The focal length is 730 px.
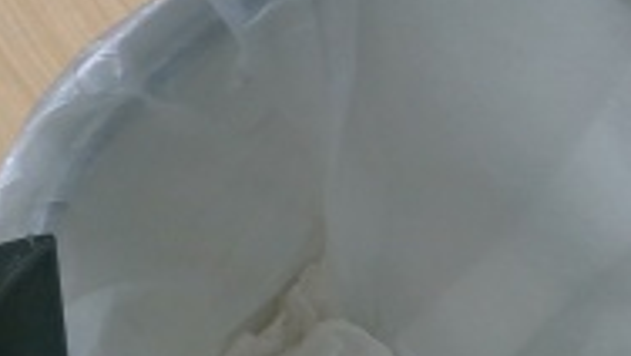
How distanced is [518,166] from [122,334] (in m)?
0.156

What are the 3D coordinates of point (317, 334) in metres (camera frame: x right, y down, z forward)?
(0.001, 0.069, 0.318)

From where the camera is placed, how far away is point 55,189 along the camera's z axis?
155 mm

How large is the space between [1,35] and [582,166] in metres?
0.361

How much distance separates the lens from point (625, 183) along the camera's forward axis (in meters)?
0.248

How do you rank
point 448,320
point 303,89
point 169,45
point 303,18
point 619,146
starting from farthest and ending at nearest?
point 448,320
point 619,146
point 303,89
point 303,18
point 169,45

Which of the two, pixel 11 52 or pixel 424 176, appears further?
pixel 11 52

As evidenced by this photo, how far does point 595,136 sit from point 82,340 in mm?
175

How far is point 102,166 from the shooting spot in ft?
0.545

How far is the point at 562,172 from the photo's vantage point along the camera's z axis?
0.854 ft

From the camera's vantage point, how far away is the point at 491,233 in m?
0.291

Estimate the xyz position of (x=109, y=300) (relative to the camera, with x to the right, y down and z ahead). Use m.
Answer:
(-0.049, 0.029, 0.174)

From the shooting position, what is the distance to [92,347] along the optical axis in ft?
0.525

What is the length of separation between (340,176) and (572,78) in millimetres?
86

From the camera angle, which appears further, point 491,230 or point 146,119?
point 491,230

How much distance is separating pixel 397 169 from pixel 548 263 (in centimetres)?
7.4

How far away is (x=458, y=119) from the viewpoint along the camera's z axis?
25.4cm

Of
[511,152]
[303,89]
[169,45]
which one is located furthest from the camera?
[511,152]

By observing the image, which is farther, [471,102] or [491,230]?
[491,230]

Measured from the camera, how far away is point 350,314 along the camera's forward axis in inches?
12.85

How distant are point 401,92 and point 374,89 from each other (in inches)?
0.42

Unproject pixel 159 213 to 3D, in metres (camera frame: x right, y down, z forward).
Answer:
(-0.041, 0.009, 0.193)

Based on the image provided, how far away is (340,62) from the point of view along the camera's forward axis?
0.691 ft
